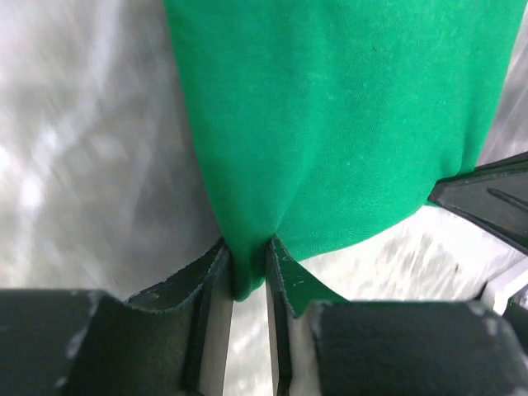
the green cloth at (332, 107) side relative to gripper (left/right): Right.
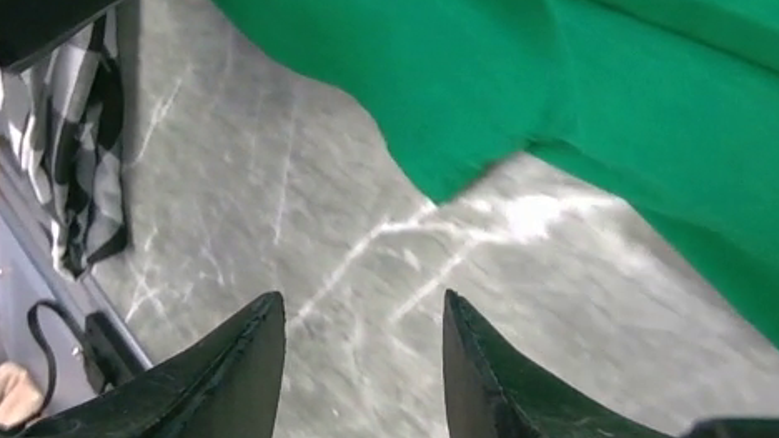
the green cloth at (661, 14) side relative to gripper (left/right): Right.
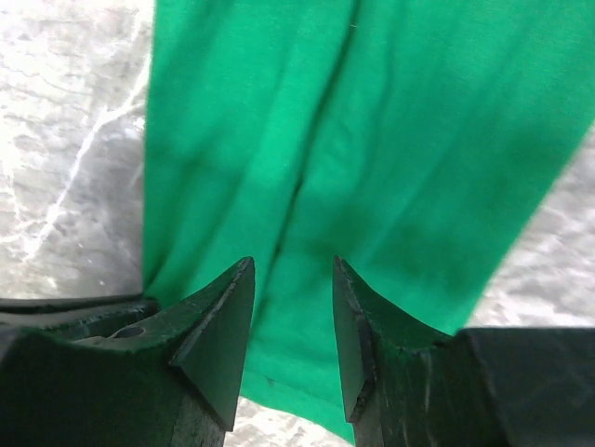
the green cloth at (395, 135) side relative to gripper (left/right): Right.
